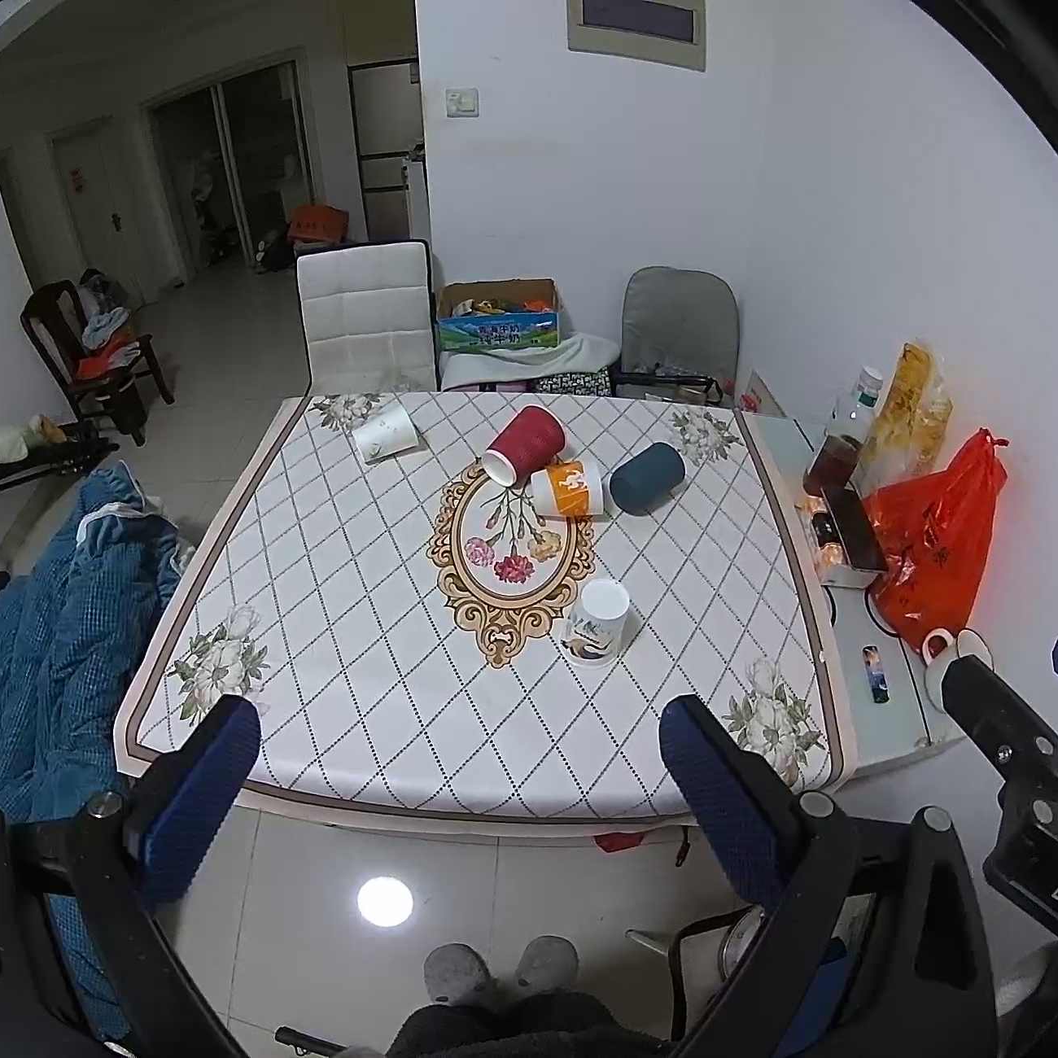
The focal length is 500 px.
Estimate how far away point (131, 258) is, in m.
3.174
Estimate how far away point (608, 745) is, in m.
0.479
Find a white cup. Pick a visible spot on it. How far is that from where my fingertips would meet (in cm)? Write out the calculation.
Where the fingertips would meet: at (457, 681), depth ≈ 13.1 cm
White cup: at (596, 626), depth ≈ 48.8 cm
Ahead = object depth - fingertip depth = 48.8 - 13.1 = 35.7 cm
Right of the fingertips ≈ 13.8 cm
Down from the fingertips ≈ 4.1 cm
Total distance = √(ahead² + right² + down²) = √(35.7² + 13.8² + 4.1²) = 38.5 cm
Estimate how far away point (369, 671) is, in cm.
54.9
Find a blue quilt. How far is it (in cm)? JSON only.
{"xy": [53, 659], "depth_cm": 83.8}
